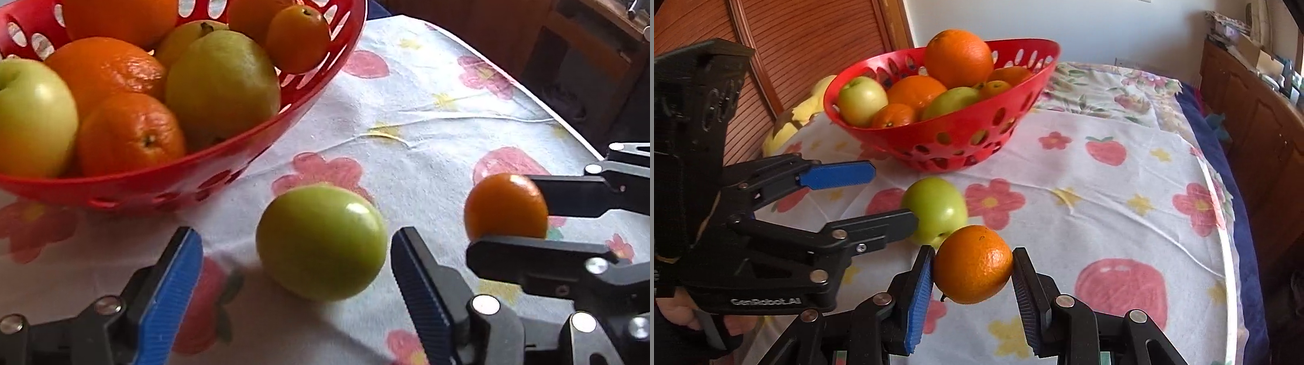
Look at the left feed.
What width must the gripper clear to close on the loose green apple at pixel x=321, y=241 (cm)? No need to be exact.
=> Around 5 centimetres, I'd say.
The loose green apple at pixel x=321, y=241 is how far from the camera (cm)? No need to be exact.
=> About 13 centimetres from the camera.
